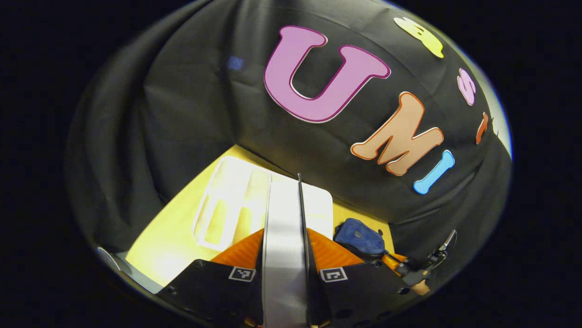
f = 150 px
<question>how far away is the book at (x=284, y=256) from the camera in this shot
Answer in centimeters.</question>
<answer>9 cm</answer>
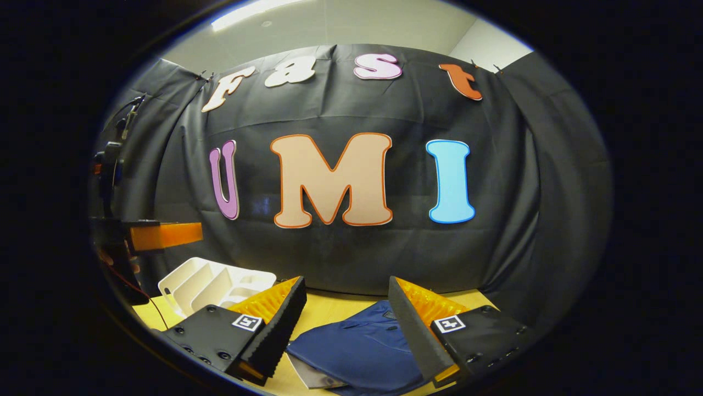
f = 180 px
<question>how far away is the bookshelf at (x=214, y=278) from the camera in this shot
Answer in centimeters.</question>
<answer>32 cm</answer>
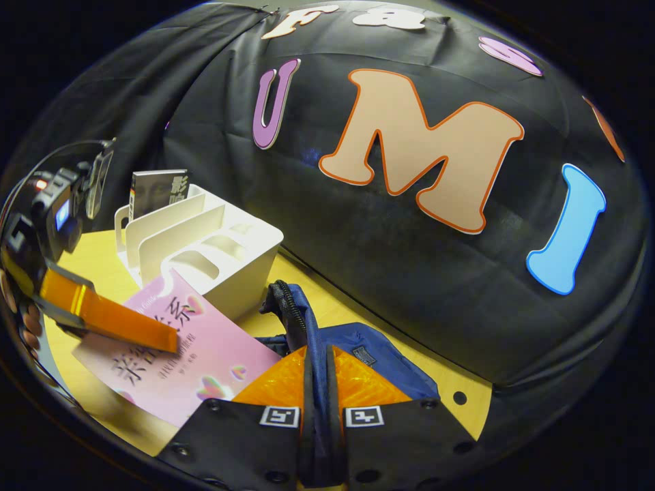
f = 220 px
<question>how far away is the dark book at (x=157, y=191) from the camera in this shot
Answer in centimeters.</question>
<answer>36 cm</answer>
